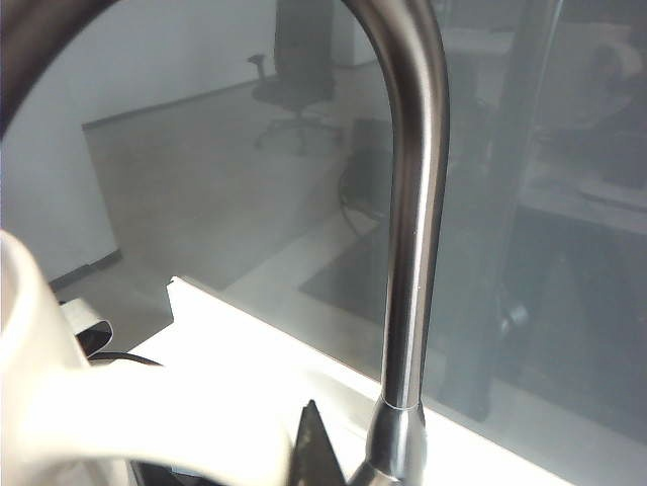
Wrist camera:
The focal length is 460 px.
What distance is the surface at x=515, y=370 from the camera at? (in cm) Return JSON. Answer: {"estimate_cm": 30.9}
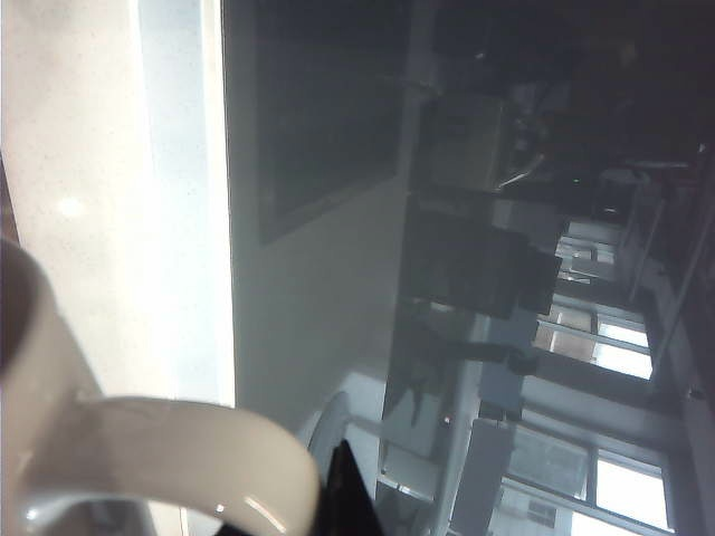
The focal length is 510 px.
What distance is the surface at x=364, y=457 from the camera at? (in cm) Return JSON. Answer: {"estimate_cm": 40.2}
